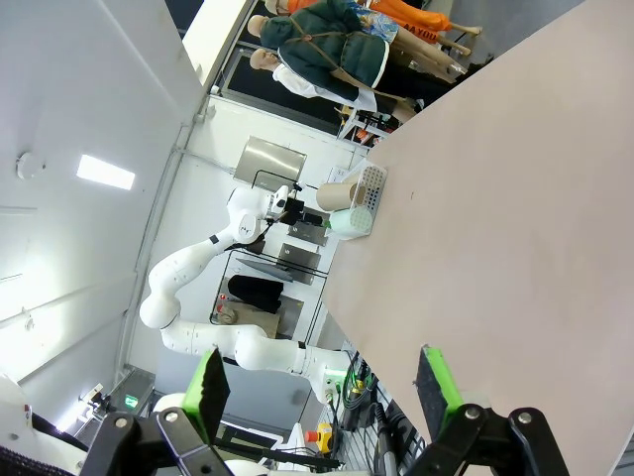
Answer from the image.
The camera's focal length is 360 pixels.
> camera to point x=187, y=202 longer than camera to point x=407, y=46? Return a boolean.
True
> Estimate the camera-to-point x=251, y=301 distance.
411 cm
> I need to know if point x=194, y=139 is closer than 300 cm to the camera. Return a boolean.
False
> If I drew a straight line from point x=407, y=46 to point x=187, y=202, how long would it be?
296 cm
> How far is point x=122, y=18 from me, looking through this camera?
171 cm
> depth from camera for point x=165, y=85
283 cm
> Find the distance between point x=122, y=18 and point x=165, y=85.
112 cm
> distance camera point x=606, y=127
26 cm
